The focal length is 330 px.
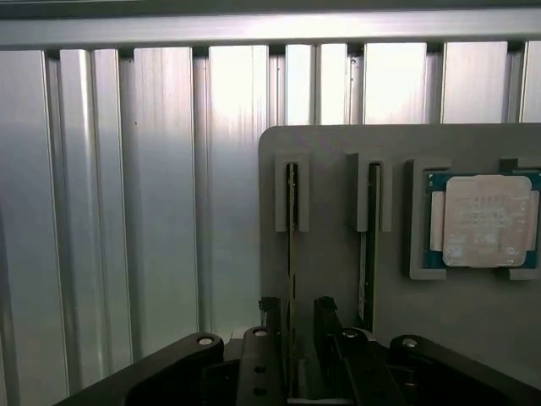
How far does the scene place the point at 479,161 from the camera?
16.1 cm

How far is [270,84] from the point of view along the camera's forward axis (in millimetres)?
171

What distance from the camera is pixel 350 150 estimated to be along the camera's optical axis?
164 mm

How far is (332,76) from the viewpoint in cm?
16.8

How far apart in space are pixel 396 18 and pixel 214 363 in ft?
0.571

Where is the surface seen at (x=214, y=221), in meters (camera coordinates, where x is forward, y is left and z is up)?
(0.177, 0.029, -0.007)

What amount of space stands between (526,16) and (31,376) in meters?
0.328

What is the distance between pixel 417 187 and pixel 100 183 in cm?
16.2

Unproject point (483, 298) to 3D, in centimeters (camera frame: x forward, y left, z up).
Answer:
(16.6, -10.8, -4.6)

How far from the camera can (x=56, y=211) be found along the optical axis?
0.181m

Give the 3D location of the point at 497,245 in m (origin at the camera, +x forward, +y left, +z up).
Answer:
(0.151, -0.105, -0.018)

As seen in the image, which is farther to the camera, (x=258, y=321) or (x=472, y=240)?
(x=258, y=321)

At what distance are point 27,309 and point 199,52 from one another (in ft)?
0.568

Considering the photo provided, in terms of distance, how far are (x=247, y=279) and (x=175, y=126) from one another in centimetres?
8.9

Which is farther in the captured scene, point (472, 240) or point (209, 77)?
point (209, 77)

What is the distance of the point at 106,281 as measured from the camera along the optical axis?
184mm

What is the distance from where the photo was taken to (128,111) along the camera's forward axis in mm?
175

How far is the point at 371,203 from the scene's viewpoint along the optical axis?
145 mm

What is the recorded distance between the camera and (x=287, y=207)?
0.489ft

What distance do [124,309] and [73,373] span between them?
2.03 inches
